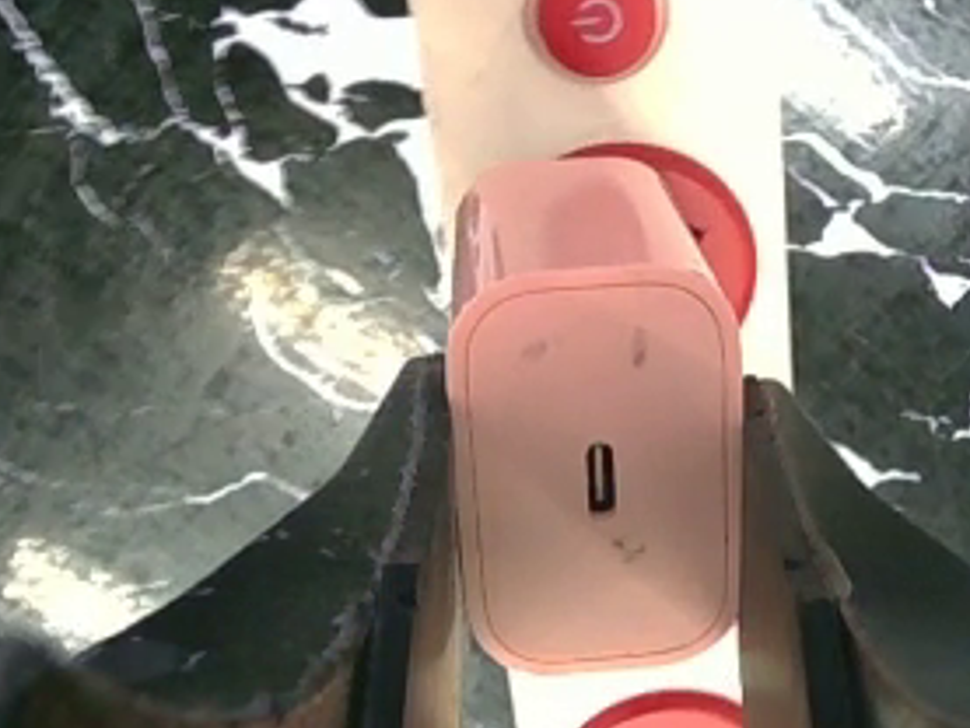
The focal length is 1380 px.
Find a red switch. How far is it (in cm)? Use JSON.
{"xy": [597, 5], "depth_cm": 17.1}
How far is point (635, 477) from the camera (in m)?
0.13
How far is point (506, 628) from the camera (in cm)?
13.0
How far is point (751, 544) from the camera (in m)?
0.10
